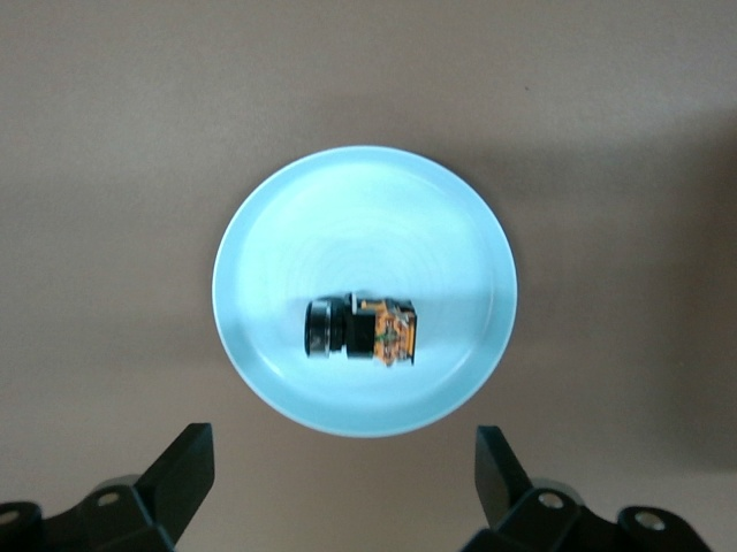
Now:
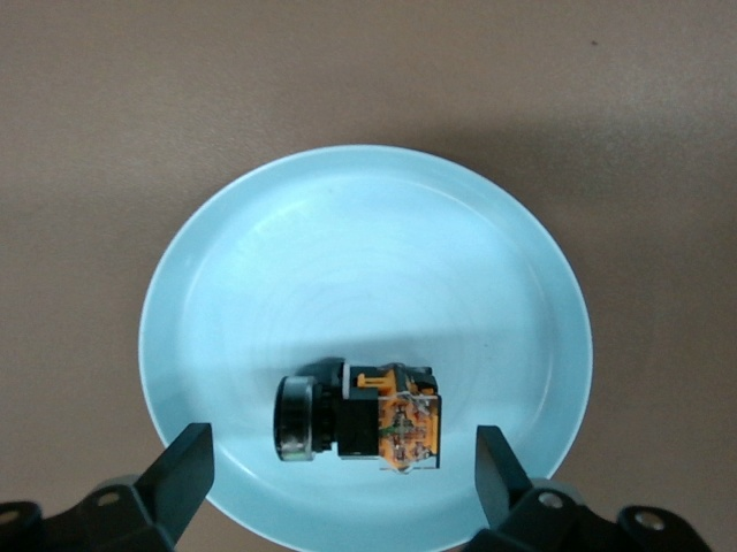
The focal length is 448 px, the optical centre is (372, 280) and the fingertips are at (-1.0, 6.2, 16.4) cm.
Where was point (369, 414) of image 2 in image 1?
[369, 326]
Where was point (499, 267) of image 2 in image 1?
[460, 234]
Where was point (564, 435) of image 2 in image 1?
[497, 351]
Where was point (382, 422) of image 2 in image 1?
[377, 331]
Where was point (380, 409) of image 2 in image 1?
[376, 322]
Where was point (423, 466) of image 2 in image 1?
[402, 363]
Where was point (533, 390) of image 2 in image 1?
[479, 319]
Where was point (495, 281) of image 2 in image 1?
[458, 244]
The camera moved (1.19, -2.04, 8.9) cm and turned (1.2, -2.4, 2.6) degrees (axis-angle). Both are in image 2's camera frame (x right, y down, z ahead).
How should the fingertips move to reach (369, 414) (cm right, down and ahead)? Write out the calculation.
In image 1: (369, 326)
Lens distortion: small
Without the rotation = (369, 326) rotated by (-1.2, 2.4, -2.6) degrees = (390, 335)
Parallax in y = 335 - 414 = -79 px
Pixels from centre = 335 - 280 = 55 px
Depth = (focal length · move down - pixels from centre · move ahead) / parallax = (448 · (-2.04) - 55 · 8.9) / (-79) = (-913.92 - 489.5) / (-79) = -1403.42 / (-79) = 17.8 cm
Right of the camera = (x - centre x) · depth / focal length = (369 - 372) · 17.8 / 448 = -0.1 cm
Down from the camera = (y - centre y) · depth / focal length = (414 - 280) · 17.8 / 448 = 5.3 cm
Offset = (right, down, depth) - fingertips = (-0.1, 5.3, 17.8) - (-1.0, 6.2, 16.4) = (0.9, -0.9, 1.4) cm
Would the fingertips close on that exact spot? maybe
